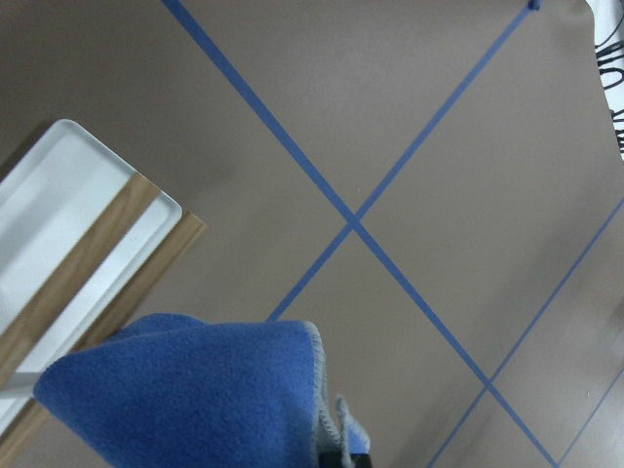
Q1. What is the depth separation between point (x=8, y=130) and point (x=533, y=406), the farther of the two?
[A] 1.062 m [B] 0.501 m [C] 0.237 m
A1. B

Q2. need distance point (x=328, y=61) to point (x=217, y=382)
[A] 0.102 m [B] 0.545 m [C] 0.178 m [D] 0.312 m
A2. D

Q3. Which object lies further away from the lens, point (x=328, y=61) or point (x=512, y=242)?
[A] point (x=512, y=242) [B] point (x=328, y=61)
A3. A

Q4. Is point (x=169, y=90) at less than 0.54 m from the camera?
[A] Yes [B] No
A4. A

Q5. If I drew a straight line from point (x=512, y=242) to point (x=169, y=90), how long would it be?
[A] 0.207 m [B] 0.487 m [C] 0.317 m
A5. B

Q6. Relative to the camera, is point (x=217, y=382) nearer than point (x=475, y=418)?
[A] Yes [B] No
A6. A

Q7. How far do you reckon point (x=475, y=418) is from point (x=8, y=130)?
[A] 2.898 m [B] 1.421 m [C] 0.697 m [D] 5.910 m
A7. C

